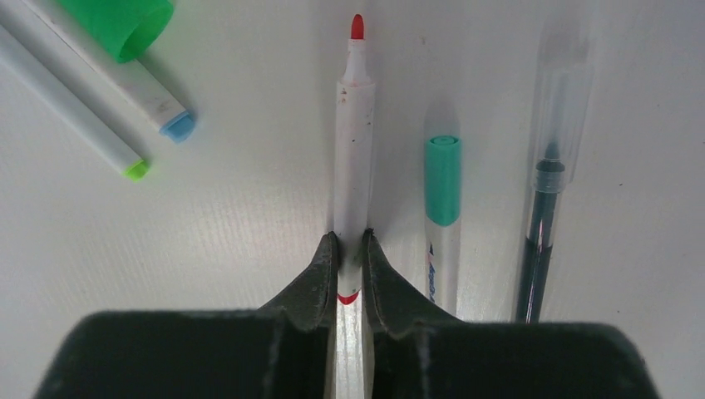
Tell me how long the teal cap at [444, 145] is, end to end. 33 millimetres.
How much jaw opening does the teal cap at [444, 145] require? 13 millimetres.
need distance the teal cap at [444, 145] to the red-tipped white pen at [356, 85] 36 millimetres.
